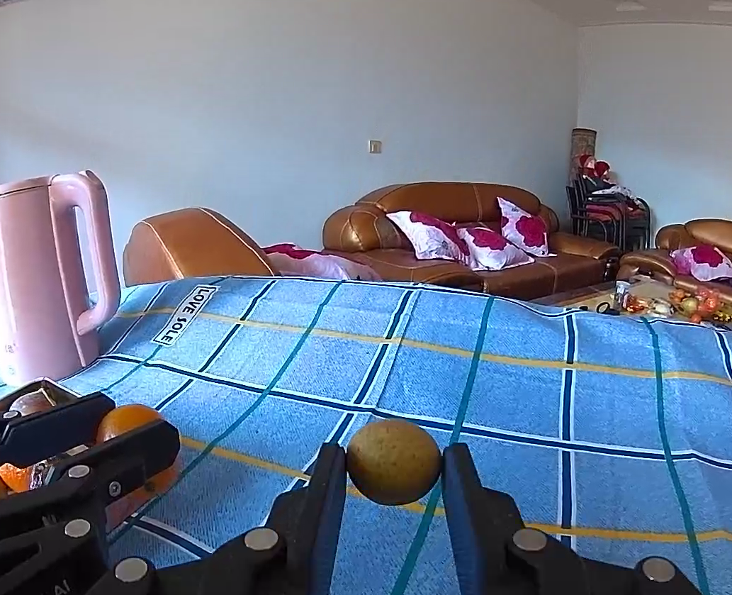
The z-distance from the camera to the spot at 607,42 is 3.40 m.
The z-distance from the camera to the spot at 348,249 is 2.45 m.
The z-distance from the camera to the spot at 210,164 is 2.23 m.
